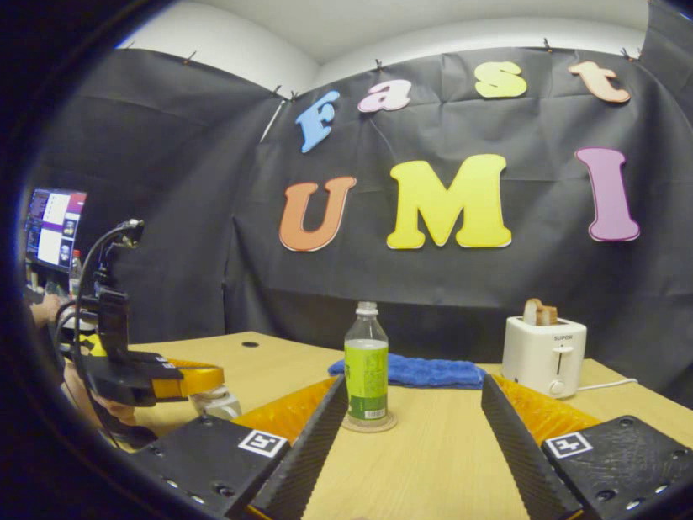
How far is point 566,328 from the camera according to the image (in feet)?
1.07

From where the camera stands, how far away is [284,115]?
4.514ft

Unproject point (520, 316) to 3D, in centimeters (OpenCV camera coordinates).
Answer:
(42.0, 16.4, 55.1)

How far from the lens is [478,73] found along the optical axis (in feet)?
2.42

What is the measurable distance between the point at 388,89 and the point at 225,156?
89.3cm

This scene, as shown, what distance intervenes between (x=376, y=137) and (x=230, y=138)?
2.845 feet

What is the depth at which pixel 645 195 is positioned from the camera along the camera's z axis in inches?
13.29

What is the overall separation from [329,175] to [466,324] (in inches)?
30.86

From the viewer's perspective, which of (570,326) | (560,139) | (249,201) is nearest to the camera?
(570,326)

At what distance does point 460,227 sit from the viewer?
0.68 meters

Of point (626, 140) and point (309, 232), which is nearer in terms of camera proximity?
point (626, 140)

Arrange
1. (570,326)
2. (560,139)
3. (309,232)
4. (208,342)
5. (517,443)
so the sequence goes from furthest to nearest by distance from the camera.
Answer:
(309,232) → (208,342) → (560,139) → (570,326) → (517,443)

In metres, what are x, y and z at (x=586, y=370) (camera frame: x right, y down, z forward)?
(0.533, 0.307, 0.387)

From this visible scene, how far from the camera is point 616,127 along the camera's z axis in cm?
39.0

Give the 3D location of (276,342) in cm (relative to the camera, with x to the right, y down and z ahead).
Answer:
(-25.9, 31.9, 88.4)

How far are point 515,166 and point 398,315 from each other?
0.60 metres

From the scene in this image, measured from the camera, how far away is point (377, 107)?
38.19 inches

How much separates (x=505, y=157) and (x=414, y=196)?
31.2cm

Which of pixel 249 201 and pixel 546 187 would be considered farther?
pixel 249 201

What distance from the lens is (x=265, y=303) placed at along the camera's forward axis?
3.521 feet

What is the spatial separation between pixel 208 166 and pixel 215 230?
1.234ft

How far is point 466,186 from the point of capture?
688mm

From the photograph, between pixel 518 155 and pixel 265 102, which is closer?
pixel 518 155
